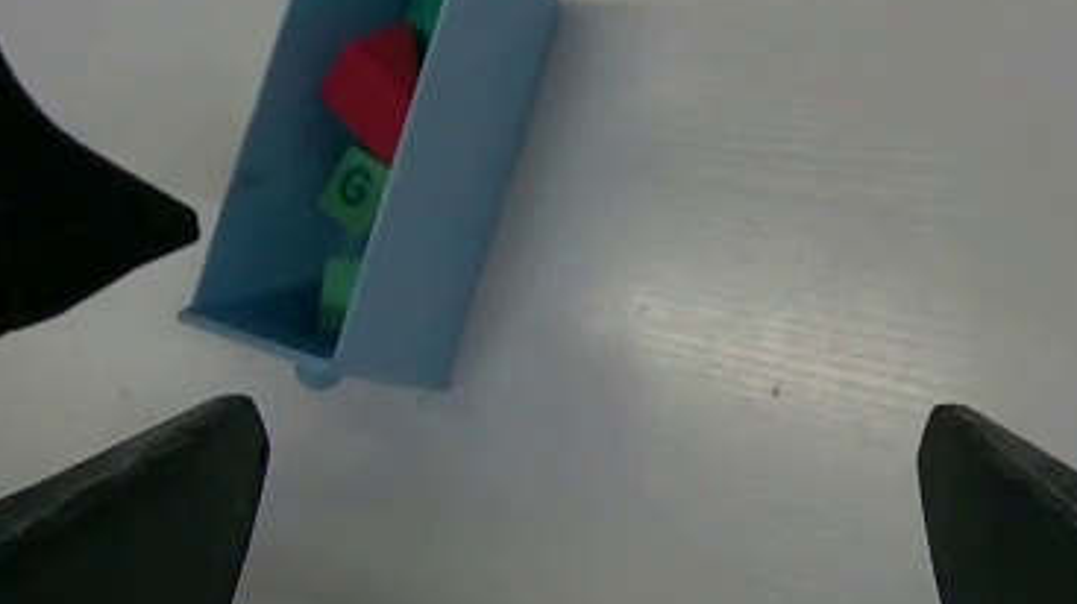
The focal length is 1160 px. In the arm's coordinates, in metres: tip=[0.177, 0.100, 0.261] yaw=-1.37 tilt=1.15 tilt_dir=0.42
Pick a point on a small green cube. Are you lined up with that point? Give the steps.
Small green cube: at (353, 197)
Where the gripper would land if lowered straight down: (952, 498)
Error right in the image ≈ -0.215 m
Error up in the image ≈ 0.115 m
Image right, in the arm's axes = (cos(yaw), sin(yaw)) = (cos(-1.37), sin(-1.37)) = (0.199, -0.980)
Image up, in the arm's axes = (-sin(yaw), cos(yaw)) = (0.980, 0.199)
Move = error right × image right + error up × image up = -0.215 × (0.199, -0.980) + 0.115 × (0.980, 0.199) = (0.070, 0.234) m
Goal = tip + move = (0.177, 0.100) + (0.070, 0.234) = (0.247, 0.334) m
Distance to move = √(0.070² + 0.234²) = 0.244 m
Lined up (within 0.02 m)? 0.244 ≥ 0.02, so no
